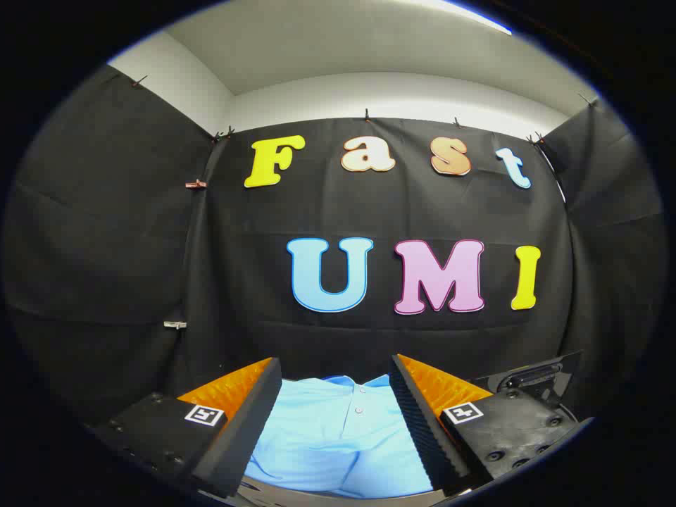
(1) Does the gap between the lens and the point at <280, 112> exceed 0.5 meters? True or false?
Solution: true
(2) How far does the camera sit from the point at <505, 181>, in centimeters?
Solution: 82.7 centimeters
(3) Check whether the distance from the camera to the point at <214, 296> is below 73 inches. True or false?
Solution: true
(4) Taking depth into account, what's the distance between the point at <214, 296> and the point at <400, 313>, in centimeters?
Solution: 79.9 centimeters
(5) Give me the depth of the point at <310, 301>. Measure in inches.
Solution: 33.7 inches
